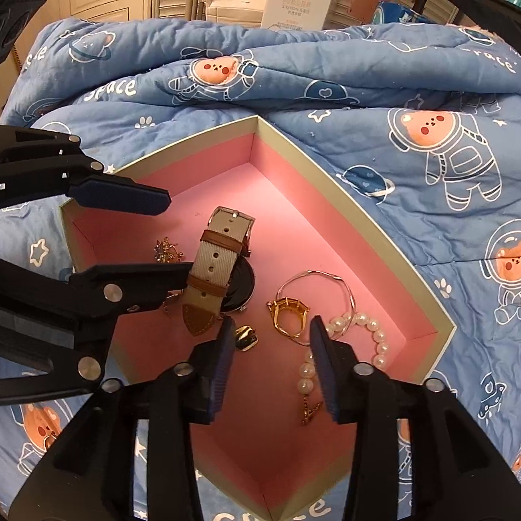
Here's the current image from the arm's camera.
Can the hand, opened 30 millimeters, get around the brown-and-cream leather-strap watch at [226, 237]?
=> Yes
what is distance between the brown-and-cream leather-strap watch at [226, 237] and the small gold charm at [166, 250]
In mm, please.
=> 67 millimeters
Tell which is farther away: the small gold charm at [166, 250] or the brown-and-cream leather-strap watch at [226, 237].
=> The small gold charm
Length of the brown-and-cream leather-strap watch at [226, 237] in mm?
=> 58 millimeters
